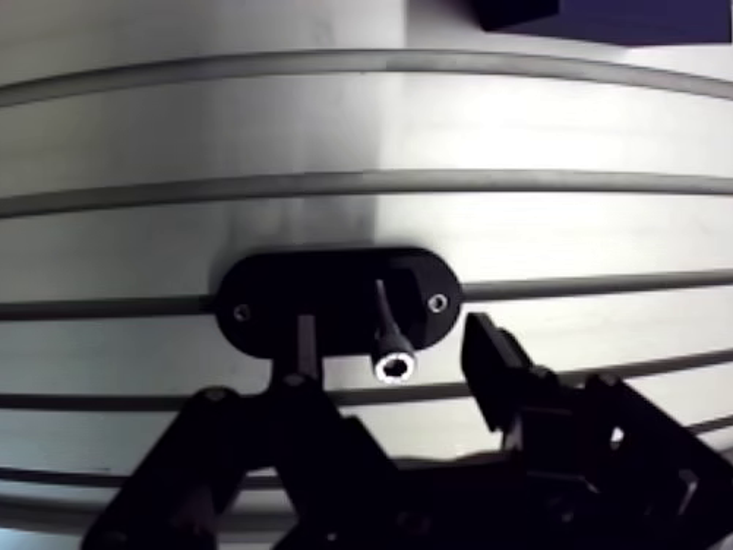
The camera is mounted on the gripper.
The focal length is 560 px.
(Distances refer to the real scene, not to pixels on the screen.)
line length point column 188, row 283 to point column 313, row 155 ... 7.6 cm
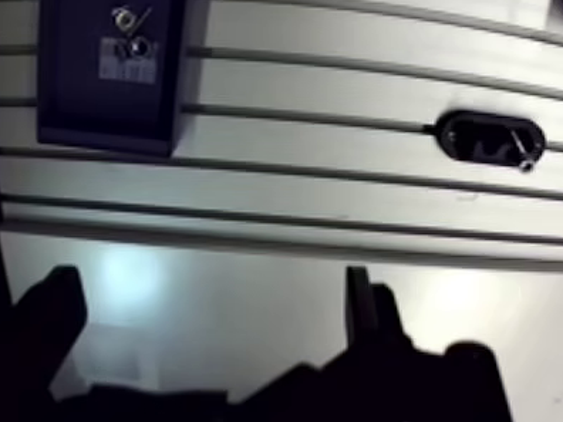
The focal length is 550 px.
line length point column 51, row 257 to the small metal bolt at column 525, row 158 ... 45.8 cm
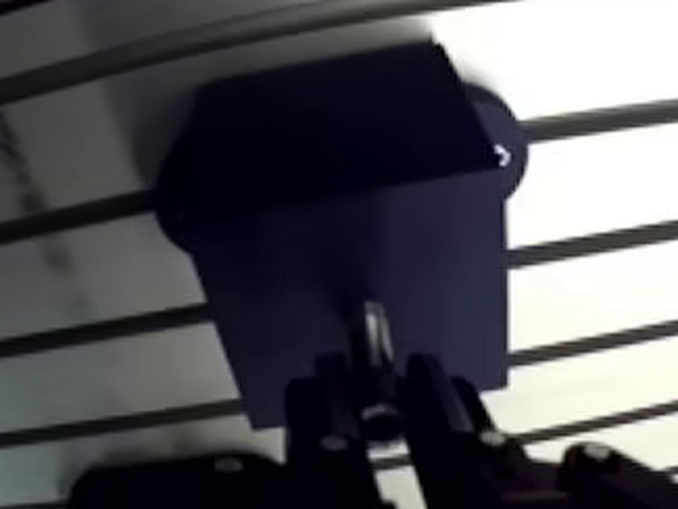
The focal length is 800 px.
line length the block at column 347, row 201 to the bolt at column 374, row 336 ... 3.3 cm
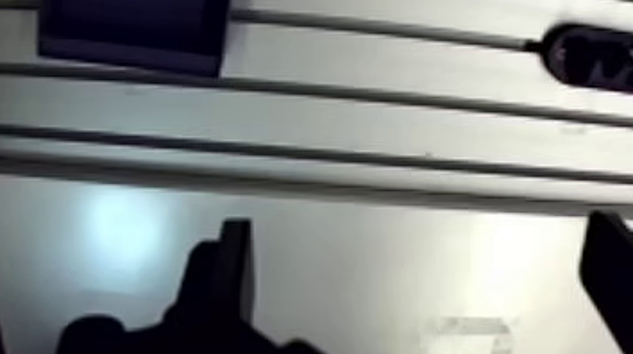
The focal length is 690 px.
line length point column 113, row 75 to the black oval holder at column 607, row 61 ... 35.6 cm
